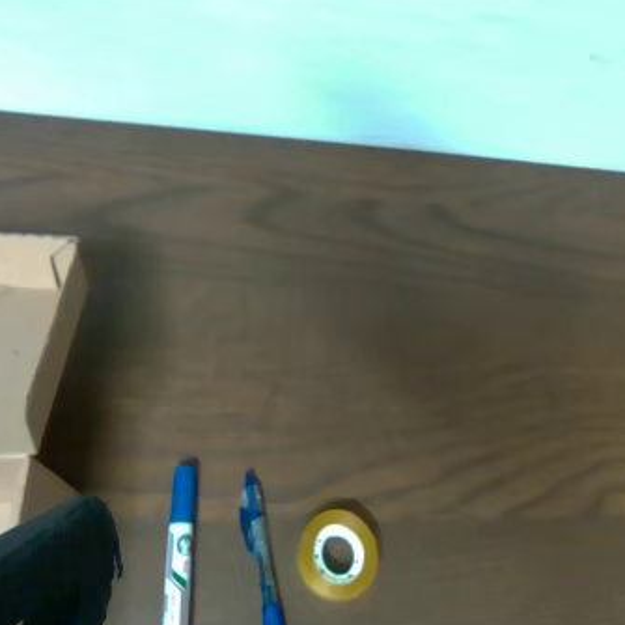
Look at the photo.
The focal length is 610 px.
Robot, how far are your fingertips from the yellow tape roll? Use cm. Just the number.
Answer:
33.5
Is the blue pen at (254, 530) less than 56cm from the gripper's fingertips? True or false?
Answer:
True
Hey, is the marker at (183, 499) within 60cm of your fingertips right now? True or false?
Answer:
True
